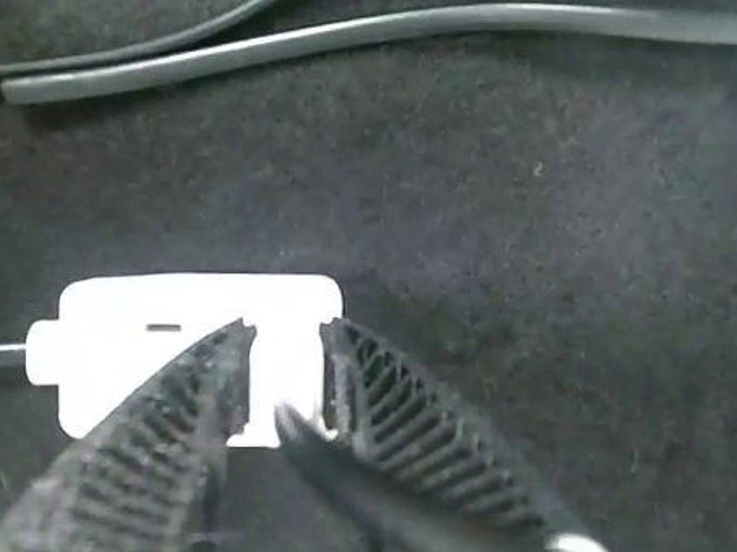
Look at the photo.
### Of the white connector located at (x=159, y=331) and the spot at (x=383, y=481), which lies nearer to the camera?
spot at (x=383, y=481)

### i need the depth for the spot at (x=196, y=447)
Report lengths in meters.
0.099

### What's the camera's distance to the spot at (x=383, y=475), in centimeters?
9.6

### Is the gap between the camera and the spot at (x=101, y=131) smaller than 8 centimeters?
No

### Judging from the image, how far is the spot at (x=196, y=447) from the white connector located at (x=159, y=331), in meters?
0.037

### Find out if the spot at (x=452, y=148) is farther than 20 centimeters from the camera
No

